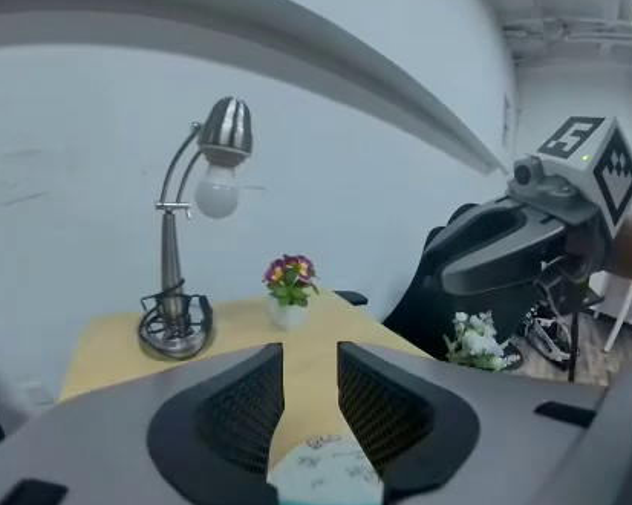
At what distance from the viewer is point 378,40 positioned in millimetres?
585

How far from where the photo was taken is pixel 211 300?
0.708 m

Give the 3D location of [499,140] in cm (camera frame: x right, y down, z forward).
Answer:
(187.5, -108.9, 181.8)

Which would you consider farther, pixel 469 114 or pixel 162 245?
pixel 469 114

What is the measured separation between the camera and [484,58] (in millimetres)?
1230

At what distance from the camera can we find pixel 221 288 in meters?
0.716

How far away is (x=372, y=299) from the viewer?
4.300 ft

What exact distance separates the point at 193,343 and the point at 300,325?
0.219m

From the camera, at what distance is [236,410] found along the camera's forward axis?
7.5 centimetres

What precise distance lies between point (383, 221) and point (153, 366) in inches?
42.55

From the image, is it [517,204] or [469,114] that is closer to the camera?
[517,204]

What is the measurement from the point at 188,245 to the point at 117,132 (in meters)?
0.356

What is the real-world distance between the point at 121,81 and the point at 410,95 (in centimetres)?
113.5

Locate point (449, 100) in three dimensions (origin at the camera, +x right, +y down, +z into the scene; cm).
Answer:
(71.4, -78.7, 97.0)

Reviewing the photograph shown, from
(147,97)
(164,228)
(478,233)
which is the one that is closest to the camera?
(478,233)

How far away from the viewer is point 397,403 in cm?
7.5

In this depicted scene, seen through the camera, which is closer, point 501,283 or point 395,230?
point 501,283

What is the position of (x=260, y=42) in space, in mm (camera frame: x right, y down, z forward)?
(-164, -627, 518)

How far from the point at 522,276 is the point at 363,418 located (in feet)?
0.501

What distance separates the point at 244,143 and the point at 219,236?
1.629ft

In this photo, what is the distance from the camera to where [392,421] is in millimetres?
77

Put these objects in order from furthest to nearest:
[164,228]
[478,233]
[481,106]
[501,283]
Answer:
[481,106]
[164,228]
[478,233]
[501,283]

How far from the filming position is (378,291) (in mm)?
1332
